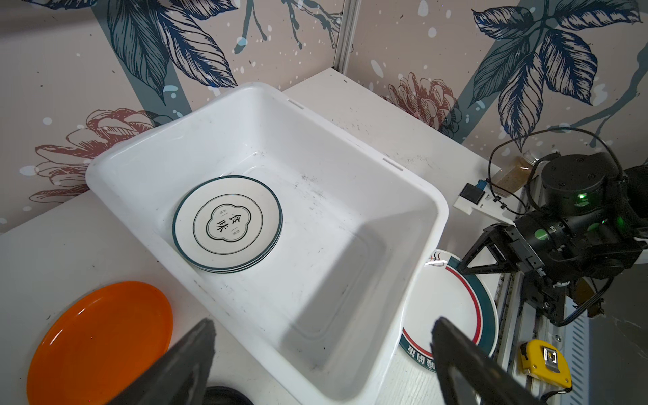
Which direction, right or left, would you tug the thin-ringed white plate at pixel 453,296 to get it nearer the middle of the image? left
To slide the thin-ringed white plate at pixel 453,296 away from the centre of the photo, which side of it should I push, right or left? left
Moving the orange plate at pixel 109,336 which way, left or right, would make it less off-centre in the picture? right
